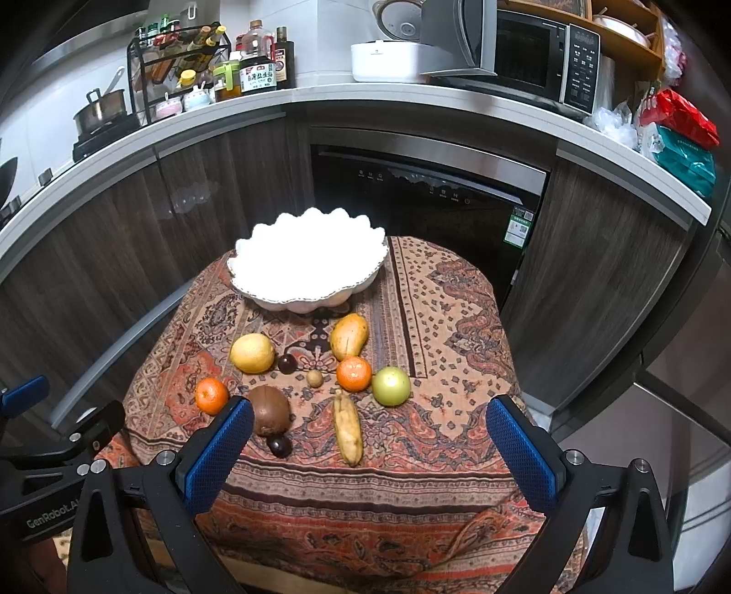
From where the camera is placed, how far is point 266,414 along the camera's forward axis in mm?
289

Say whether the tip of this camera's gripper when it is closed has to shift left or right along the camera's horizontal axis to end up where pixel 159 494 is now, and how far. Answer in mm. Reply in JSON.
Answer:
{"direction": "left", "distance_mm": 58}

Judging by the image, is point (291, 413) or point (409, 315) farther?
point (409, 315)

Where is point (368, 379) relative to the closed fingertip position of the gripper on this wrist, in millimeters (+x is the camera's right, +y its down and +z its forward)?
(-3, 46, 219)

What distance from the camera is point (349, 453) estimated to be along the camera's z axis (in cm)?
27.9

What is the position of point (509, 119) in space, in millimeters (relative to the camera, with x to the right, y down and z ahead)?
(237, -331, 352)

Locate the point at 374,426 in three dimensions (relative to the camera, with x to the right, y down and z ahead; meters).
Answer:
(0.005, 0.136, 0.324)

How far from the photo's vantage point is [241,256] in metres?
0.483

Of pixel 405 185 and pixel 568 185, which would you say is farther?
pixel 405 185

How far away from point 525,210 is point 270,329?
51.8 cm

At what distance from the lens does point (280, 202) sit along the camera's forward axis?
74.0 centimetres

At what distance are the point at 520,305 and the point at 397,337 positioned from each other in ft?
1.231

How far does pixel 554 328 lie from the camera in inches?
22.96

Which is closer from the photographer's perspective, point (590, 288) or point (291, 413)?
point (291, 413)

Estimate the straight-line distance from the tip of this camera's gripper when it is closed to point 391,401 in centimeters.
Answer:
21.2

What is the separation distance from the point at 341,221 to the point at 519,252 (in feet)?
1.250

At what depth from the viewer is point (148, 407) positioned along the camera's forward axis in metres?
0.314

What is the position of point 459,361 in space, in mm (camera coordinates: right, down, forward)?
(129, 68, 389)

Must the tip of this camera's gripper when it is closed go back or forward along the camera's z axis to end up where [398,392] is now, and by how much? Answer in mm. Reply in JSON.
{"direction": "forward", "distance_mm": 195}

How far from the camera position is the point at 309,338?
423 mm

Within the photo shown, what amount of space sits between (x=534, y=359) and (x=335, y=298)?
0.594 metres

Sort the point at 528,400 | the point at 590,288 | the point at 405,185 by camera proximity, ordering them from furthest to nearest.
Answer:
the point at 528,400 → the point at 405,185 → the point at 590,288

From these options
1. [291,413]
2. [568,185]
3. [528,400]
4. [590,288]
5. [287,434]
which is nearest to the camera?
[287,434]

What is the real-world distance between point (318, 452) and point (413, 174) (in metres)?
0.564

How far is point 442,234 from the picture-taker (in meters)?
0.626

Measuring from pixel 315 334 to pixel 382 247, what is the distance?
19.0 cm

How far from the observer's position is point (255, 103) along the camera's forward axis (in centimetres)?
47.9
